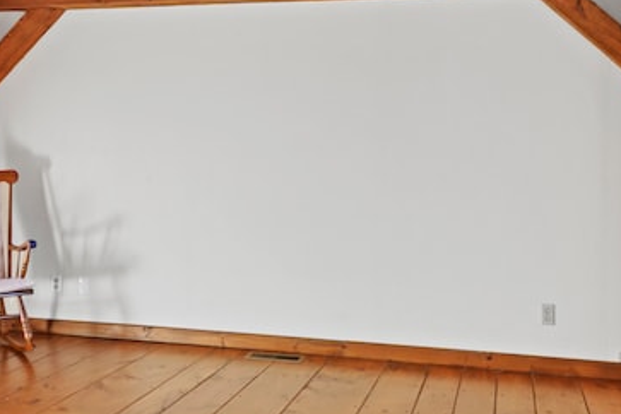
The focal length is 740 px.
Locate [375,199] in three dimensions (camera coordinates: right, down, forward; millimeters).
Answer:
(395, -49, 4469)

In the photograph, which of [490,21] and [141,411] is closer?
[141,411]

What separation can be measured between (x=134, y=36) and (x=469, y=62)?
7.23 ft

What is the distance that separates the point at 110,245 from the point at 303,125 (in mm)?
1562

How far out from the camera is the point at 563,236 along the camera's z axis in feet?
13.7

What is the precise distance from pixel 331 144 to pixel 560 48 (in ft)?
4.73

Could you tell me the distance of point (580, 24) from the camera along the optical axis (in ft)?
13.2

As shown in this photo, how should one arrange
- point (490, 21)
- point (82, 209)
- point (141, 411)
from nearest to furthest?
point (141, 411) → point (490, 21) → point (82, 209)

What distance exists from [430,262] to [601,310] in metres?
0.98

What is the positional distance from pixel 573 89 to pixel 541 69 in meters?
0.21

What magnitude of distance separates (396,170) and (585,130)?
1.10 metres

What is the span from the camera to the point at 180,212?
4.82 m

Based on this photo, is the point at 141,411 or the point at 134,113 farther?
the point at 134,113

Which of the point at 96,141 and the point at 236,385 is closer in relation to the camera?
the point at 236,385

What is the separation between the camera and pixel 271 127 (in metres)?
4.62

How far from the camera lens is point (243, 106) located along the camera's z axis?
4.67 metres

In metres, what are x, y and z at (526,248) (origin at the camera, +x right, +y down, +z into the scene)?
(1.24, 0.24, 4.24)

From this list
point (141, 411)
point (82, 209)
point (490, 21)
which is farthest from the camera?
point (82, 209)

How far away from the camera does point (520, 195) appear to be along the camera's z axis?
4.23m

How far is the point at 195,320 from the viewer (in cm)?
482

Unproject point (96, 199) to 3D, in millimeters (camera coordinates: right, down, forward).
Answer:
(-1444, -55, 4971)

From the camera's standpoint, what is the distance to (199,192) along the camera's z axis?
478 cm

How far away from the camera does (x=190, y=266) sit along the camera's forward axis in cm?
482
